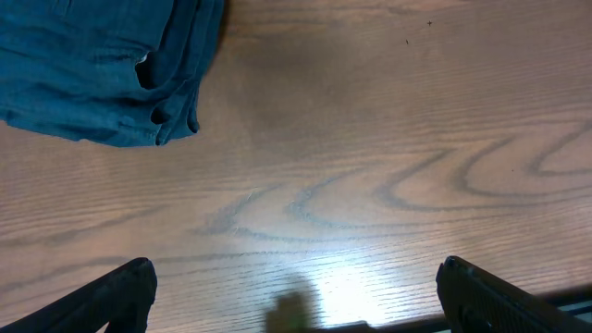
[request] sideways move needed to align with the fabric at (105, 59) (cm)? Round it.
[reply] Roughly 17 centimetres left for the fabric at (105, 59).
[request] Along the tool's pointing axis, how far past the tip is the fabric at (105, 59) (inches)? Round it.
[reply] 8 inches or so.
